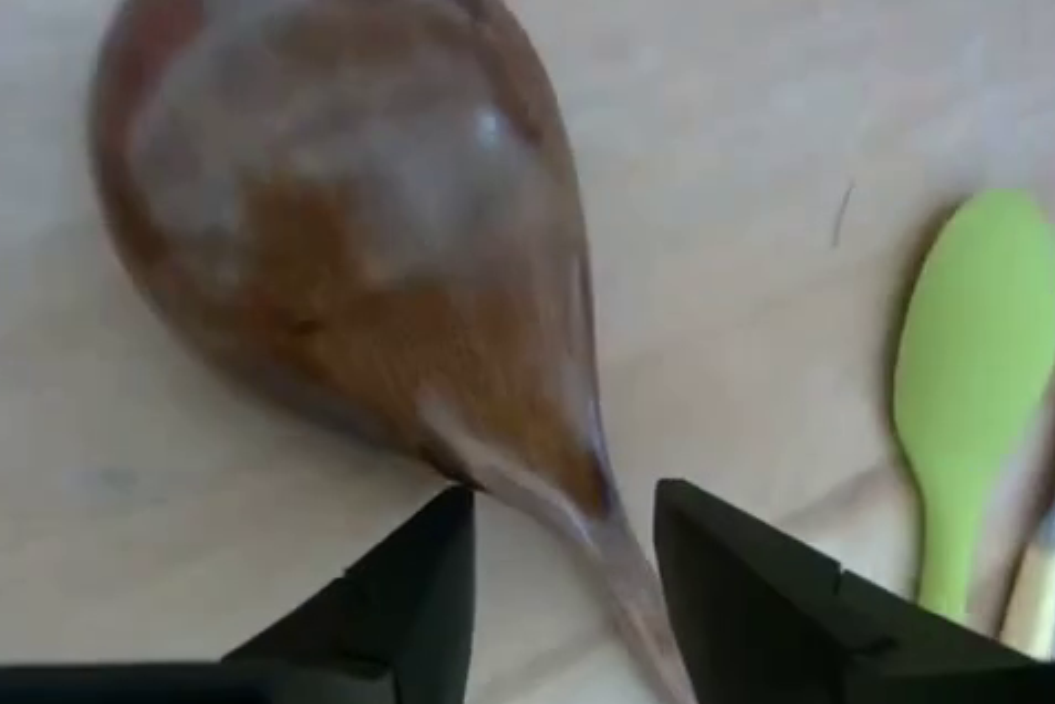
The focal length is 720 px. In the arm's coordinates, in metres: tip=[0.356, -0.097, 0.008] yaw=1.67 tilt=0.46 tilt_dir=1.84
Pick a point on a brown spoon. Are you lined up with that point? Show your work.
Brown spoon: at (352, 220)
Spot straight below the gripper: (535, 488)
Error right in the picture ≈ -0.027 m
Error up in the picture ≈ 0.043 m
Picture right, in the arm's axes = (cos(yaw), sin(yaw)) = (cos(1.67), sin(1.67)) = (-0.099, 0.995)
Picture up, in the arm's axes = (-sin(yaw), cos(yaw)) = (-0.995, -0.099)
Move = error right × picture right + error up × picture up = -0.027 × (-0.099, 0.995) + 0.043 × (-0.995, -0.099) = (-0.040, -0.031) m
New position = tip + move = (0.356, -0.097) + (-0.040, -0.031) = (0.316, -0.128) m
Distance to move = √((-0.040)² + (-0.031)²) = 0.051 m
Lined up (within 0.02 m)? 0.051 ≥ 0.02, so no
